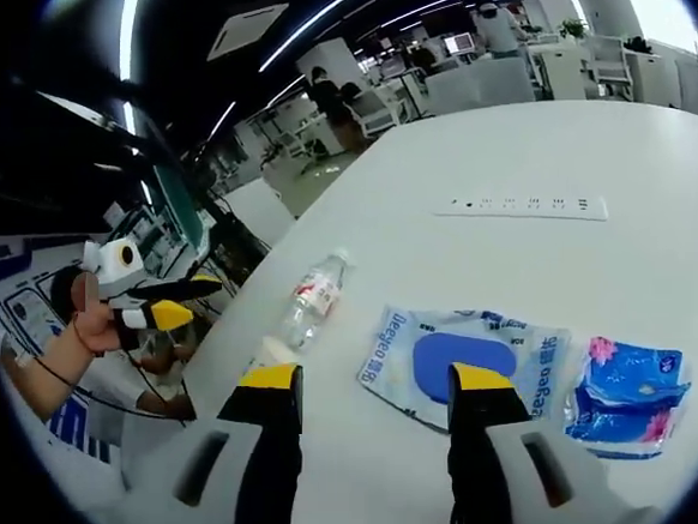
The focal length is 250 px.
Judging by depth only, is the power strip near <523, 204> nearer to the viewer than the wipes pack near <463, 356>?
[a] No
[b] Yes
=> a
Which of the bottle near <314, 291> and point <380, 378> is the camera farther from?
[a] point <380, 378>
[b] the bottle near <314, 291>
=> b
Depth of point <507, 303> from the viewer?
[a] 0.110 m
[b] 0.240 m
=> b
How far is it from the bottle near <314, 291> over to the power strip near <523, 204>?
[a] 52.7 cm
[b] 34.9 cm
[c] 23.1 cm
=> b
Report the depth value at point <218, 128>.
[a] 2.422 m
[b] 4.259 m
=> b
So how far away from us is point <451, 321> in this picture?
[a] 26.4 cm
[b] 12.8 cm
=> a
